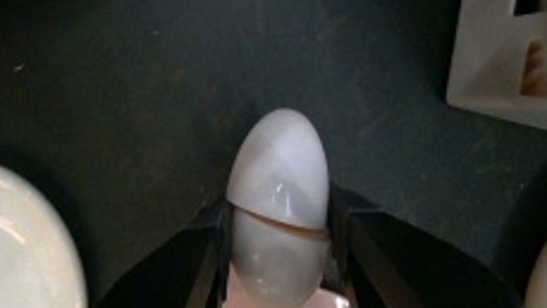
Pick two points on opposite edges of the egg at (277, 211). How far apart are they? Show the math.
Real span ≈ 3.2 cm
Endpoints: (235, 211), (326, 211)
Span in the image = 326 − 235 = 91 px
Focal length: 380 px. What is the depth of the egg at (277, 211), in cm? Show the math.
Depth = focal length × real span / span in the image = 380 × 3.2 / 91 = 13.4 cm
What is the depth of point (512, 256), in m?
0.22
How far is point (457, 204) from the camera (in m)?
0.21
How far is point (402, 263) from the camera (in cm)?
8.9
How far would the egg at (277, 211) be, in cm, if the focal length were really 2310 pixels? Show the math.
Depth = focal length × real span / span in the image = 2310 × 3.2 / 91 = 81.2 cm
